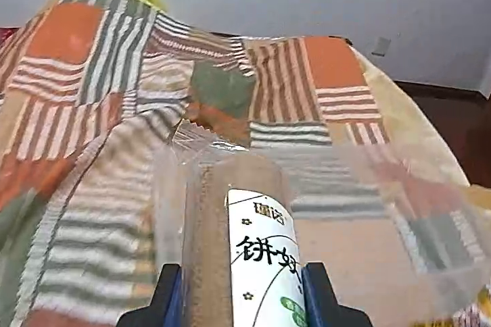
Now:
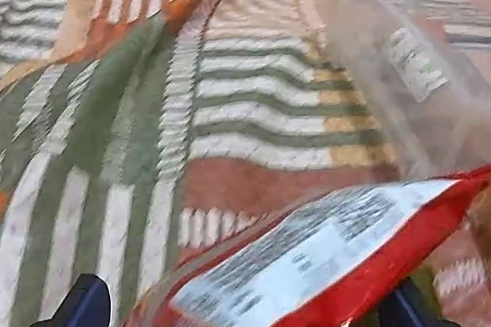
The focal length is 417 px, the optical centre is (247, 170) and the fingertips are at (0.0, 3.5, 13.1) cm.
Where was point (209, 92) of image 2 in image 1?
[55, 258]
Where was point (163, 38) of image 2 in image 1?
[33, 208]
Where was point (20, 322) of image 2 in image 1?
out of view
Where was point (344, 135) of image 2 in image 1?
[144, 298]
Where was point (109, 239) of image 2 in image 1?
out of view
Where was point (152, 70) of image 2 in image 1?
[23, 233]
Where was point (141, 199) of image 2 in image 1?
out of view
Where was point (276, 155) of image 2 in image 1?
[90, 311]
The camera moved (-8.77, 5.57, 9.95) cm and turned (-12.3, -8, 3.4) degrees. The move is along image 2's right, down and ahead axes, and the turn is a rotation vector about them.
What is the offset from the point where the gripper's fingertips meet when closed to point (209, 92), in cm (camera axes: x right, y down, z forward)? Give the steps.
Match in image 1: (55, 258)
Lens distortion: too large to triangulate
Estimated depth ≈ 24.3 cm
Right of the camera = (x - centre x) * depth / focal length = (209 - 247) * 24.3 / 417 = -2.2 cm
Down from the camera = (y - centre y) * depth / focal length = (92 - 170) * 24.3 / 417 = -4.5 cm
Offset = (right, down, depth) - fingertips = (-2.2, -4.5, 24.3) - (0.0, 3.5, 13.1) = (-2.2, -8.0, 11.2) cm
Between the fingers? no
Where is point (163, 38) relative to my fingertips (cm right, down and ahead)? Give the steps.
Match in image 1: (33, 208)
Lens distortion: too large to triangulate
Estimated depth ≈ 26.5 cm
Right of the camera ≈ -5.6 cm
Down from the camera ≈ -8.8 cm
Offset = (right, down, depth) - fingertips = (-5.6, -8.8, 26.5) - (0.0, 3.5, 13.1) = (-5.6, -12.3, 13.4) cm
Between the fingers? no
